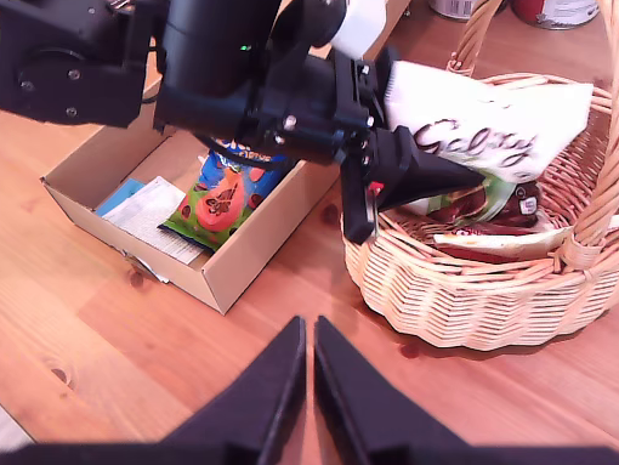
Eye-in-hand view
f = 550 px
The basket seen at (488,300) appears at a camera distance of 0.338 metres.
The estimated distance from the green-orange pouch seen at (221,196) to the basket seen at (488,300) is 0.258 metres.
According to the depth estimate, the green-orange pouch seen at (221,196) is 0.497 metres from the camera.
